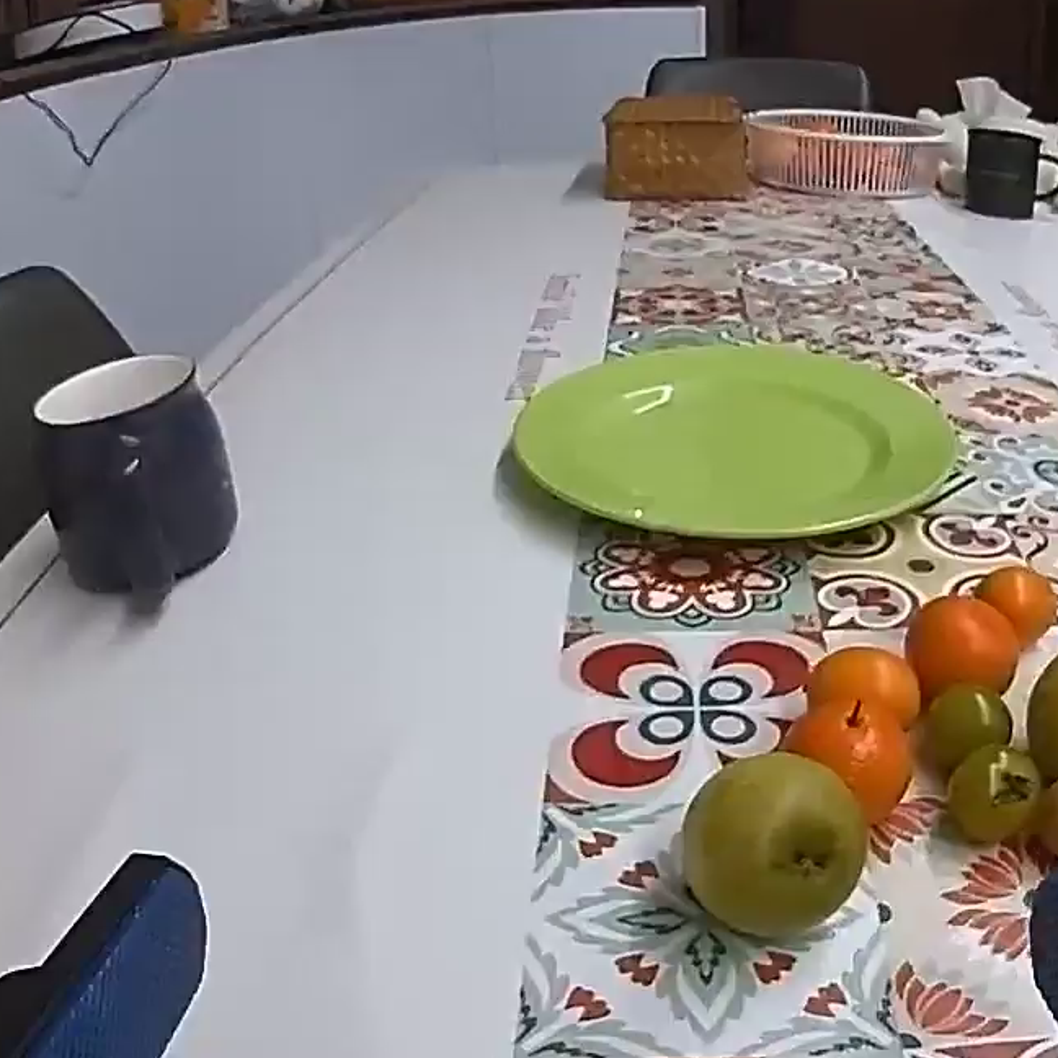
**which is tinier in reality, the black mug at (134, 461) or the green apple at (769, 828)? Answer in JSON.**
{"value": "green apple"}

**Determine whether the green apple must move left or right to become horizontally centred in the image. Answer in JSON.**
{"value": "left"}

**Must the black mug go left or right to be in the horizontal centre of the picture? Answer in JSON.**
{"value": "right"}

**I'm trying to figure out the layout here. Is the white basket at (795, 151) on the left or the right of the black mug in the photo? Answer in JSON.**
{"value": "right"}

